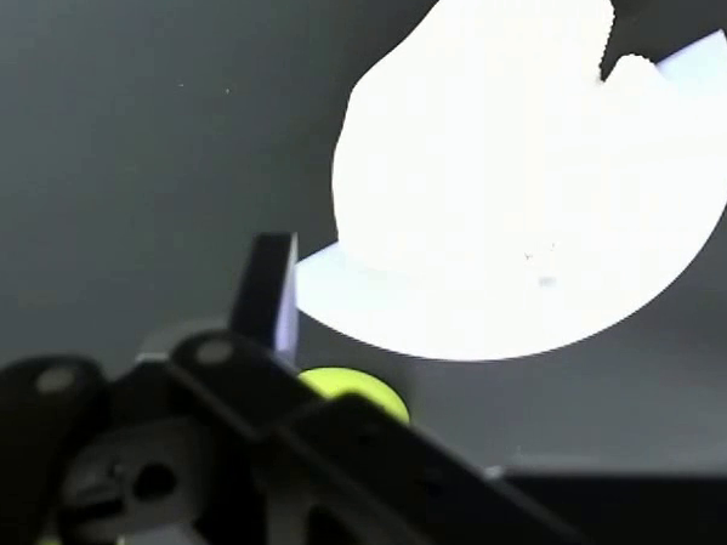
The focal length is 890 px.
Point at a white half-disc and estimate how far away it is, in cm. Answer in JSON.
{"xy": [430, 329], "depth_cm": 49.3}
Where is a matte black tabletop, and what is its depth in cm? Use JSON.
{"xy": [136, 91], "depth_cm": 43.4}
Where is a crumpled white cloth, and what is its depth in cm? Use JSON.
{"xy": [478, 129], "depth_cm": 42.4}
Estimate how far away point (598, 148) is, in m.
0.43
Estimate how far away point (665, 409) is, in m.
0.51
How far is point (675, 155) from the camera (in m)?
0.42
